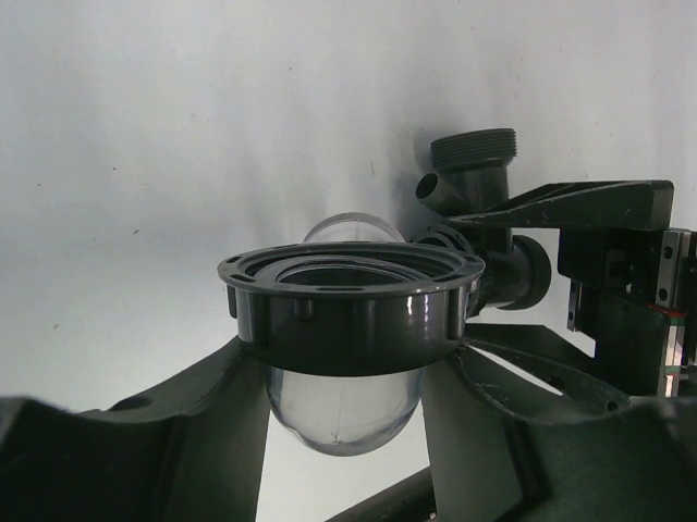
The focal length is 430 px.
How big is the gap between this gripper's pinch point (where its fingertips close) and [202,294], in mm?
122

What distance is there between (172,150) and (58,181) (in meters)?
0.055

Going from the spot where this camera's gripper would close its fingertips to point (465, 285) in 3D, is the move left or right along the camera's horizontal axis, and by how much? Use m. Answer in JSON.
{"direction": "right", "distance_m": 0.029}

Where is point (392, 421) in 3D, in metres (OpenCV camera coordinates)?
(0.011, 0.040, 0.112)

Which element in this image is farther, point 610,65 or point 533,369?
point 610,65

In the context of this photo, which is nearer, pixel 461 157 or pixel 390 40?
pixel 461 157

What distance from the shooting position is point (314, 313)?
92mm

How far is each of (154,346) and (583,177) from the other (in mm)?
395

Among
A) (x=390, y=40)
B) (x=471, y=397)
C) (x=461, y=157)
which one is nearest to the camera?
(x=471, y=397)

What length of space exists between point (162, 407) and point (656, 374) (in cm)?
21.8

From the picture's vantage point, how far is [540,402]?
0.076 meters

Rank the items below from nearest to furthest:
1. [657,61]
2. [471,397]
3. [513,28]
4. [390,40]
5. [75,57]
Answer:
[471,397]
[75,57]
[390,40]
[513,28]
[657,61]

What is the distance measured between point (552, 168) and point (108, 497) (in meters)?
0.411

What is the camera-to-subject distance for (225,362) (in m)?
0.102

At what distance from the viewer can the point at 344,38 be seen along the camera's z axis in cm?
27.3

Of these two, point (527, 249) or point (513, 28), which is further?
point (513, 28)

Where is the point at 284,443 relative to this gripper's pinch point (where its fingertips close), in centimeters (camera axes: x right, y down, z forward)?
(-4.0, 9.4, 12.1)

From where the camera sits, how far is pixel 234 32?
23.8 cm

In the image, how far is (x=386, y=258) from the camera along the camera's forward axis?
145mm

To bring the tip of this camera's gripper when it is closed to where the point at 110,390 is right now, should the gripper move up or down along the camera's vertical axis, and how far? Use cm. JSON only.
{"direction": "down", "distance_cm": 4.6}

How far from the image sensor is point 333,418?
0.108 metres

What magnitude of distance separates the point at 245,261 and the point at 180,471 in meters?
0.074

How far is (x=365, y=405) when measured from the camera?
0.352ft

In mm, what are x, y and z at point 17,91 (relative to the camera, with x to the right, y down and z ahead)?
(-152, -80, 194)

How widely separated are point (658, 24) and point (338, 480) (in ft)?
1.804

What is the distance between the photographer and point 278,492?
0.270 meters

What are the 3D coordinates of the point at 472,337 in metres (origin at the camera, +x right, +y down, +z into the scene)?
(0.073, 0.043, 0.259)
